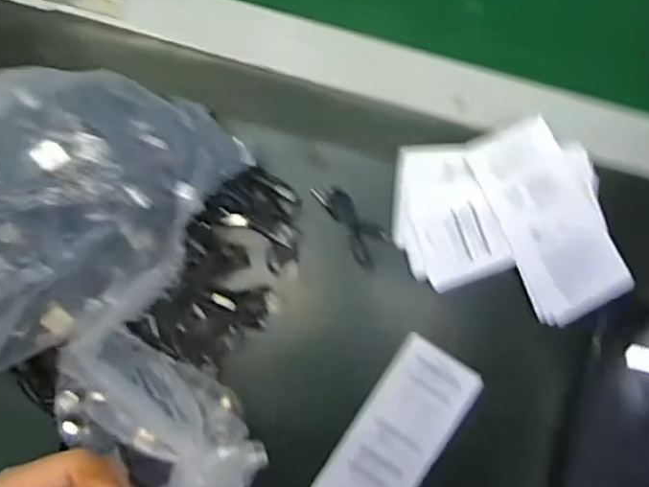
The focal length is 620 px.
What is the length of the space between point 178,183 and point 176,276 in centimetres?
5.1

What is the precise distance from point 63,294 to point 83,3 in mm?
210

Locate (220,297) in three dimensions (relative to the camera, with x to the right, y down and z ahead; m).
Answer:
(-0.064, 0.033, 0.384)

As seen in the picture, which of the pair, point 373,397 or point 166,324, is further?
point 373,397

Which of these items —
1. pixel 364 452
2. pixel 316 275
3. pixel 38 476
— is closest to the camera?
pixel 38 476

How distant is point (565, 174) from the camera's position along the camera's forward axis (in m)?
0.393

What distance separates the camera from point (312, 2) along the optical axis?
2.580 feet

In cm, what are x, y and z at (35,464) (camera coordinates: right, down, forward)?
(-14.4, 11.1, 32.2)

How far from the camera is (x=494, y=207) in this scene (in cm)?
39.6

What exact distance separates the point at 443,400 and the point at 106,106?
27.1cm

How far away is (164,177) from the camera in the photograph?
1.100ft

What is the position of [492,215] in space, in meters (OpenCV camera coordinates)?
(0.110, -0.018, 0.396)

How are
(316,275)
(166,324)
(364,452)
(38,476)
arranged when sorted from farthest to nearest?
(316,275) → (364,452) → (166,324) → (38,476)

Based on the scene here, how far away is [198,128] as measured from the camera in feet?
1.206

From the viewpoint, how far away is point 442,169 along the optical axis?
0.399m

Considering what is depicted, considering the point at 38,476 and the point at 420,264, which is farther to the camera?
the point at 420,264

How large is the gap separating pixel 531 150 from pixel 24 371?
354mm

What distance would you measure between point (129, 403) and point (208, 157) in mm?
140

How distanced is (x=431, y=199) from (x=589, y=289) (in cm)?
11.7

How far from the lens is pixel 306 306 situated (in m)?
0.656

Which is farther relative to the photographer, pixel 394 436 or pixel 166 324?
pixel 394 436

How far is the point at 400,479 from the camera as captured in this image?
403mm

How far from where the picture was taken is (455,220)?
39.7cm
